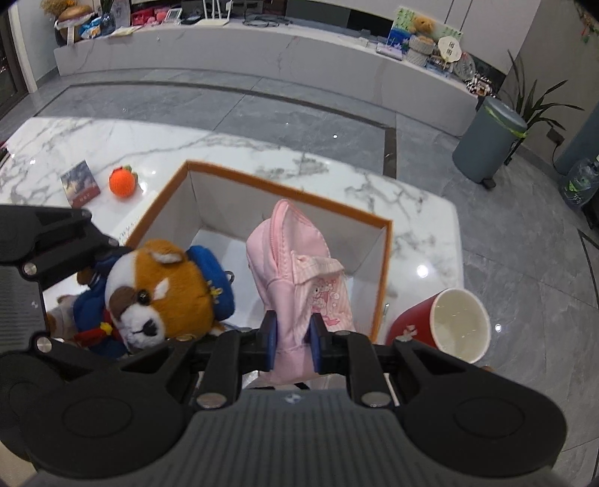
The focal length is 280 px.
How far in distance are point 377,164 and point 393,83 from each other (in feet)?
1.857

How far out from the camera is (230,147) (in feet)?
1.439

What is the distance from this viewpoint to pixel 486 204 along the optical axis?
1059mm

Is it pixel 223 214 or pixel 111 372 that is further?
pixel 223 214

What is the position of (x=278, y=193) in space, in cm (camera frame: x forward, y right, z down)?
(26.4, -1.5, -5.7)

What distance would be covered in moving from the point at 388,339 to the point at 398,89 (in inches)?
55.29

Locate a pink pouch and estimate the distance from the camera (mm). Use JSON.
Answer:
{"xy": [299, 270], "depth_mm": 134}

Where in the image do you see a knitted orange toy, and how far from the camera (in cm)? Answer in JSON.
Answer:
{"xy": [122, 182], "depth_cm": 34.0}

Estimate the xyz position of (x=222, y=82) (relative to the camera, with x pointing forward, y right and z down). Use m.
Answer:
(1.302, -0.394, -0.939)

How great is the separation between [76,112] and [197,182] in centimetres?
162.7

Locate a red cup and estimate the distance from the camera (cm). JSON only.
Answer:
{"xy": [445, 321], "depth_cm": 26.6}

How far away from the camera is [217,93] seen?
1.232 metres

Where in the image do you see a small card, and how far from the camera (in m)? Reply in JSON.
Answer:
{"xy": [79, 184], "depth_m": 0.340}

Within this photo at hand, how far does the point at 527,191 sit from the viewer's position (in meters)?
1.205

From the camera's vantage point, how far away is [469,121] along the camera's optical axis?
1.203 m

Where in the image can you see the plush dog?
(164,288)

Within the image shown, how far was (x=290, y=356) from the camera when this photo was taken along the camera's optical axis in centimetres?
12.1

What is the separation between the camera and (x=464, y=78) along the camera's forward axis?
111.8 cm

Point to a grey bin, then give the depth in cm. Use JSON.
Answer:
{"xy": [486, 142], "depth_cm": 95.8}

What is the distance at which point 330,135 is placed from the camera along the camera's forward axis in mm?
1127

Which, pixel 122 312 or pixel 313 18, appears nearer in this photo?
pixel 122 312

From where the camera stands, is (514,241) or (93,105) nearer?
(514,241)

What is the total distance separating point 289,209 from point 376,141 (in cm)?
117.4
